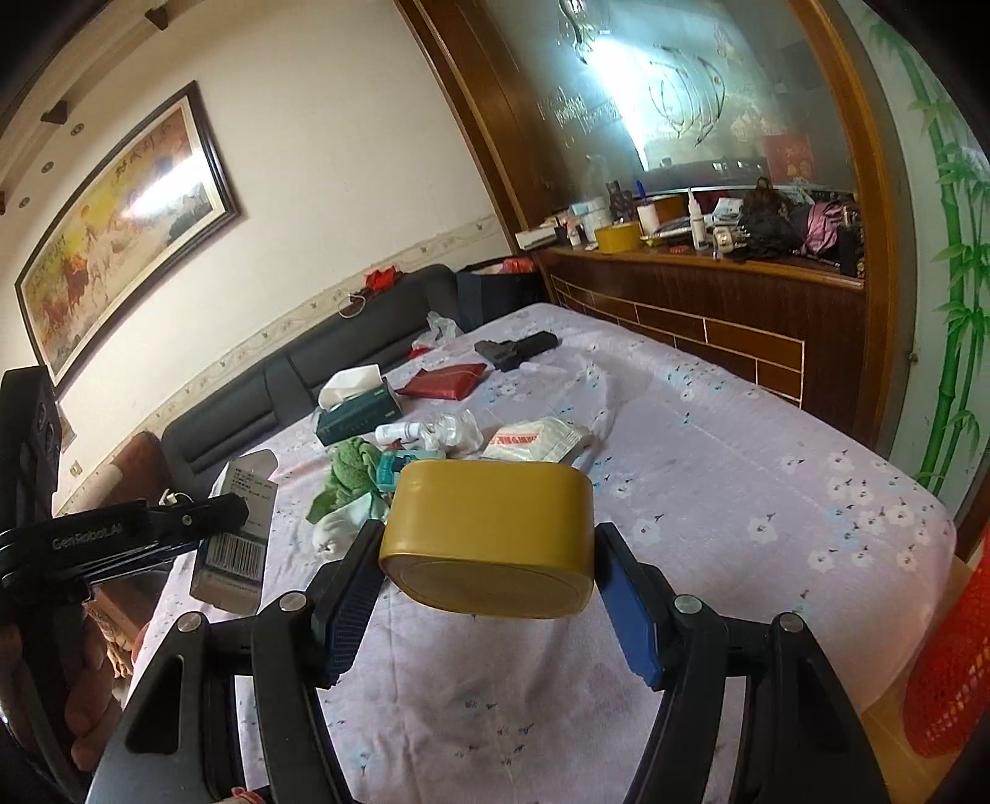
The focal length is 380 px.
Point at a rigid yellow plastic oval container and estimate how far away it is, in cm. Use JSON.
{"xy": [489, 538], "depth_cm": 9.7}
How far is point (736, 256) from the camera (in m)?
0.436
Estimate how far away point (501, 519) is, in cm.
10.0
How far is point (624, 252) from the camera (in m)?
0.685
